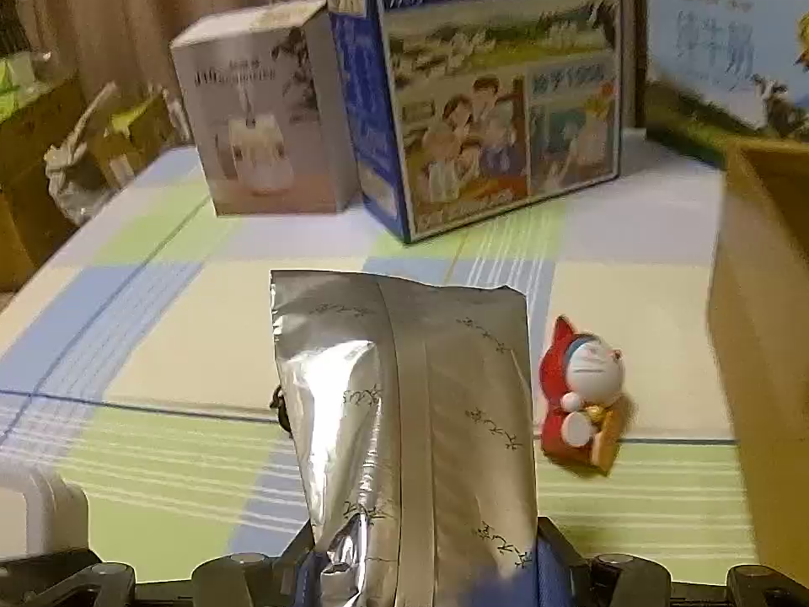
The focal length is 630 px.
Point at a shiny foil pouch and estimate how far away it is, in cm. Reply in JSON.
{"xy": [404, 384], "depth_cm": 13.6}
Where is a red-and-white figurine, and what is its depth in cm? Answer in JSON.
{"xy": [578, 369], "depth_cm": 31.1}
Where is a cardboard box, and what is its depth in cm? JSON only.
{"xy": [474, 0], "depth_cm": 39.3}
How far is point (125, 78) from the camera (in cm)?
152.9
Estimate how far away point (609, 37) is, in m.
0.456
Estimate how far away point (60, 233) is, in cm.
117.0
